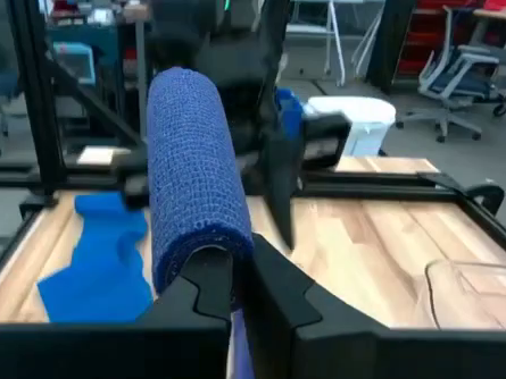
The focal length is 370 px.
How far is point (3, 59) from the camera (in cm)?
267.9
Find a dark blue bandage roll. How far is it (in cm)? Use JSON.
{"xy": [200, 215], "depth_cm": 9.4}
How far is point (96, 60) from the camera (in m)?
2.299
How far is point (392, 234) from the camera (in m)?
0.570
